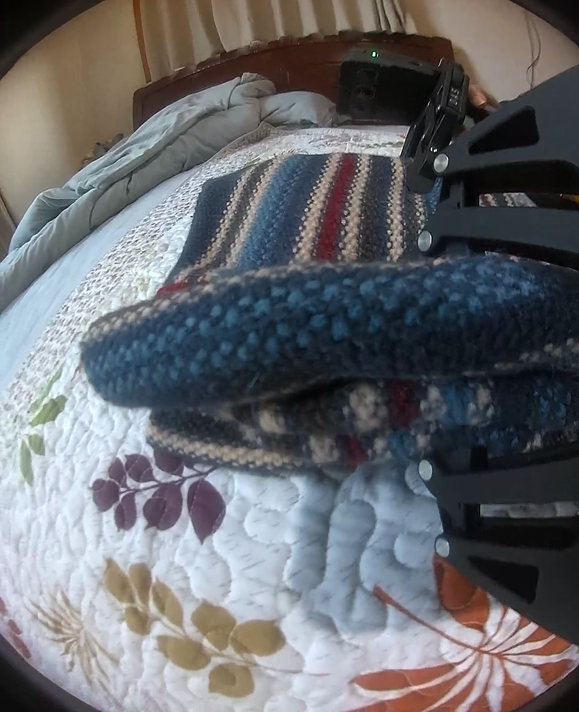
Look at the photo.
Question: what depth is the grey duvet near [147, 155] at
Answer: Around 20.9 inches

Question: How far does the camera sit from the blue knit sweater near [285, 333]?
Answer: Around 2.7 inches

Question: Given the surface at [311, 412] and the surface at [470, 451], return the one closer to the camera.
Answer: The surface at [470, 451]

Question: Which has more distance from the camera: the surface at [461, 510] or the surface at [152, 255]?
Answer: The surface at [152, 255]

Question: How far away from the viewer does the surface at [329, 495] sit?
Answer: Around 4.1 inches

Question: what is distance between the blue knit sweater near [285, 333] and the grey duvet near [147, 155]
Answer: Around 34.0 inches

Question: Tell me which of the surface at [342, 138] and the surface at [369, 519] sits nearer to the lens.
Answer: The surface at [369, 519]

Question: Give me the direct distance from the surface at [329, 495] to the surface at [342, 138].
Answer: Around 32.8 inches

